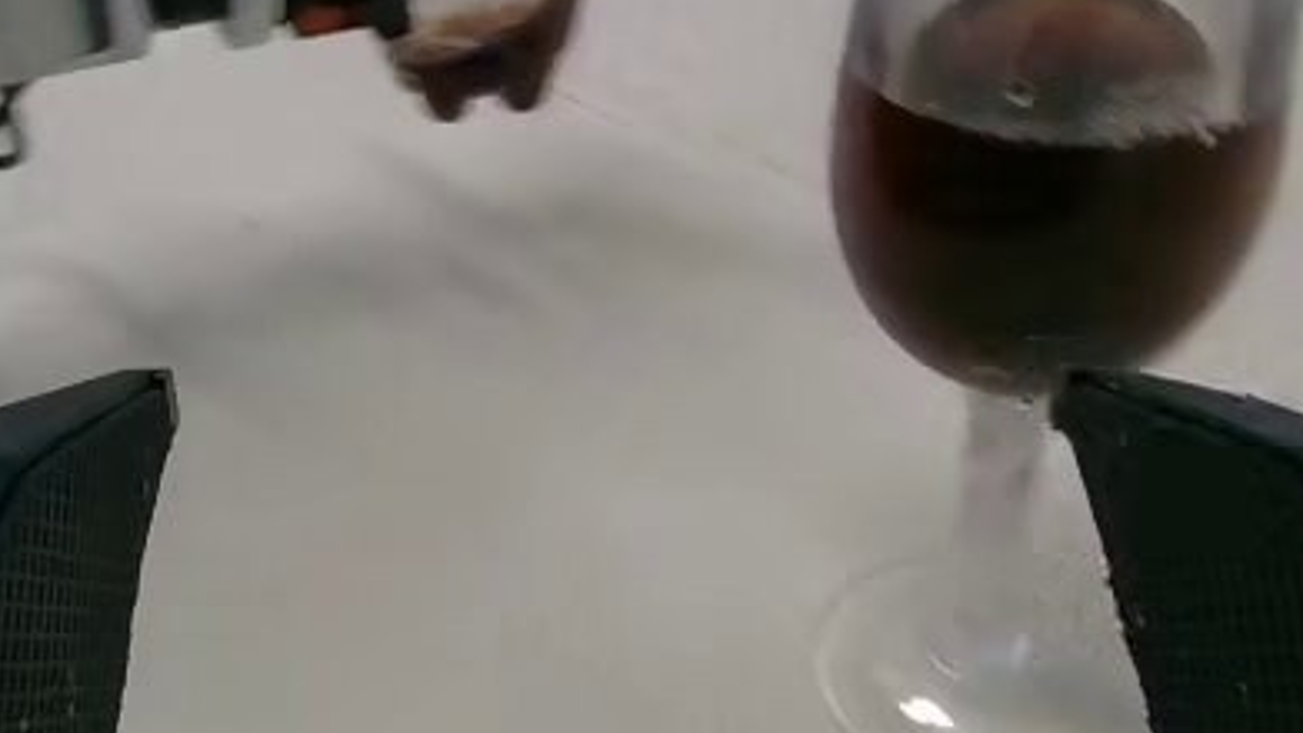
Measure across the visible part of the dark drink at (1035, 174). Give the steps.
Physical size: about 5.9 cm
Endpoints: (907, 55), (1192, 320)
Apparent size = sqrt((1192 - 907)^2 + (320 - 55)^2) = 389 px
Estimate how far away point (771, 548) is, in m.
0.315
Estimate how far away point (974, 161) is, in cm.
18.4
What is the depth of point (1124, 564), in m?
0.094
